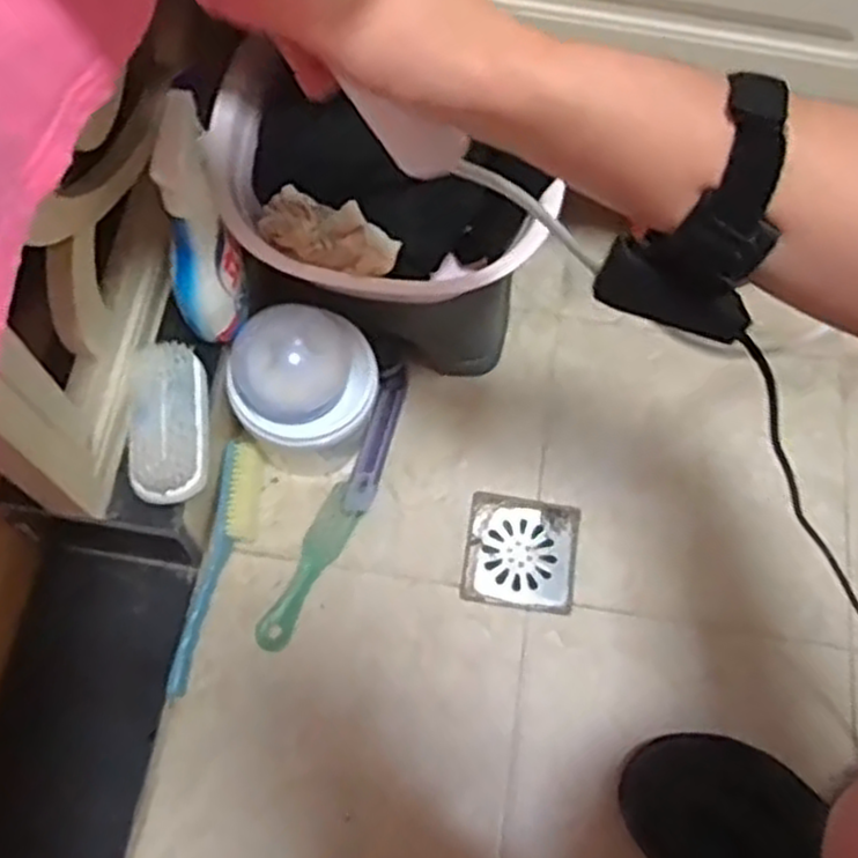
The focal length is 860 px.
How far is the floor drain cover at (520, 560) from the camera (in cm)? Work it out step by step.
Edges: (466, 545), (575, 561)
Actual size parallel to the image plane ≈ 10.4 cm
Apparent size = sqrt((575 - 466)^2 + (561 - 545)^2) = 110 px
Depth = focal length * actual size / apparent size = 860 * 10.4 / 110 = 81.3 cm
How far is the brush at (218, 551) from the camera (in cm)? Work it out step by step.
Edges: (246, 439), (181, 697)
Actual size parallel to the image plane ≈ 23.4 cm
Apparent size = sqrt((246 - 181)^2 + (697 - 439)^2) = 266 px
Depth = focal length * actual size / apparent size = 860 * 23.4 / 266 = 75.7 cm
